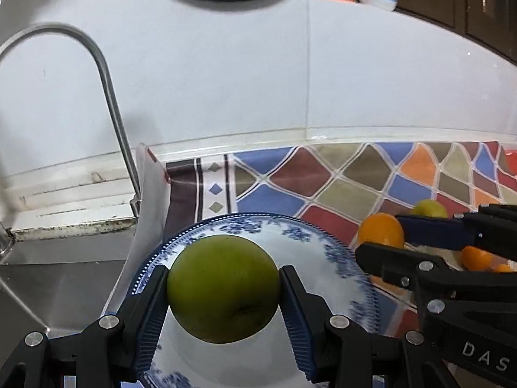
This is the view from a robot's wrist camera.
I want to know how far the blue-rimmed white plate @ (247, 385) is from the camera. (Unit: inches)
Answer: 6.4 in
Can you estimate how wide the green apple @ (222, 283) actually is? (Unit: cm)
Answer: 4.7 cm
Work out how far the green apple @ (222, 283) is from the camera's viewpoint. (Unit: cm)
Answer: 9.5 cm
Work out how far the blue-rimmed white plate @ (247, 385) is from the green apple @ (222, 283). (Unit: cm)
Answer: 12.4 cm
